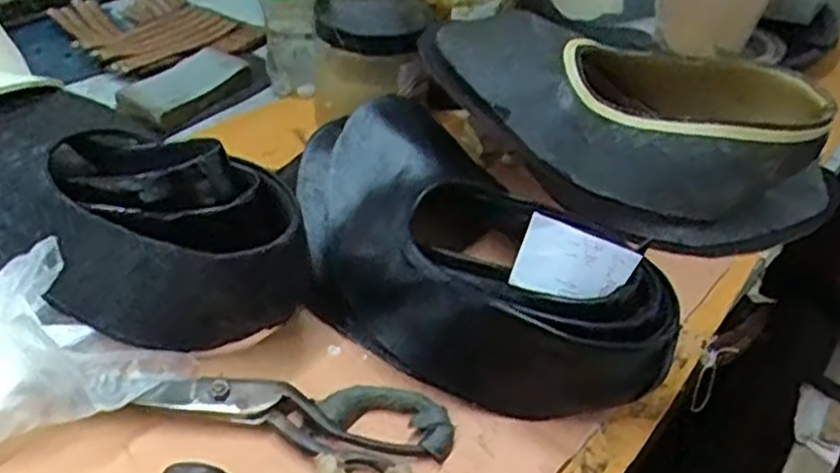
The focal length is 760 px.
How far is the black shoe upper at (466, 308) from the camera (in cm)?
42.6
